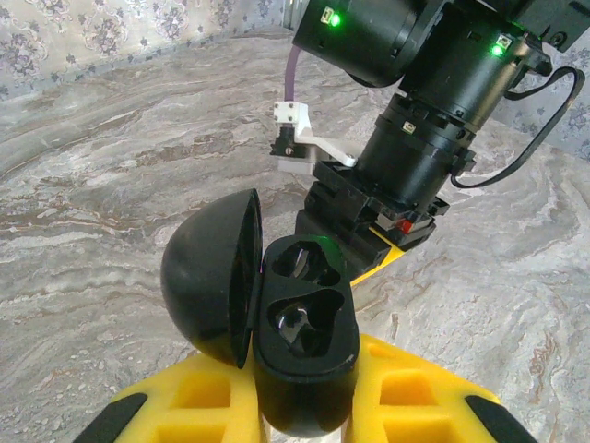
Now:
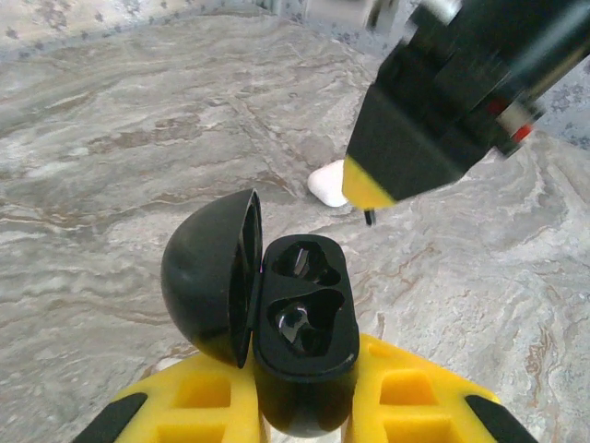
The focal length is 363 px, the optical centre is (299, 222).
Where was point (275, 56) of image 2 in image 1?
[301, 76]
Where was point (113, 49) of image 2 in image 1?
[156, 70]
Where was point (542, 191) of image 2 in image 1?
[554, 206]
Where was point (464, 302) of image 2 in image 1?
[473, 307]
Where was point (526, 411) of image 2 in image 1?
[528, 407]
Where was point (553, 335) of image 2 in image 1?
[558, 340]
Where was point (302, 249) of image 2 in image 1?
on the gripper
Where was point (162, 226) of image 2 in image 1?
hidden
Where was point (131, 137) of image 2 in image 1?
[173, 151]
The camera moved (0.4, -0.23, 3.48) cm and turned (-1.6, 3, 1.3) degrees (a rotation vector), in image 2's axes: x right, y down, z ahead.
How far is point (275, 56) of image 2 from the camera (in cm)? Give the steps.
Match in image 1: (301, 76)
Lens distortion: small
With the camera's turn undone = (301, 76) rotated by (1.6, -3, -1.3) degrees = (278, 64)
Parallax in y = 64 - 56 = 8 px, too small to triangulate
Depth ≈ 55.6 cm
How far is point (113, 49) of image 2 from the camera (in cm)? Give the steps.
Match in image 1: (156, 70)
Lens distortion: small
With the camera's turn undone = (156, 70) rotated by (1.6, -3, -1.3) degrees = (128, 58)
Parallax in x = 128 - 113 = 15 px
Pixels from centre = 128 - 299 = -171 px
Depth = (focal length · move right - pixels from centre · move ahead) / parallax = (363 · 0.4 - (-171) · 3.48) / 15 = (145.2 - (-595.08)) / 15 = 740.28 / 15 = 49.4 cm
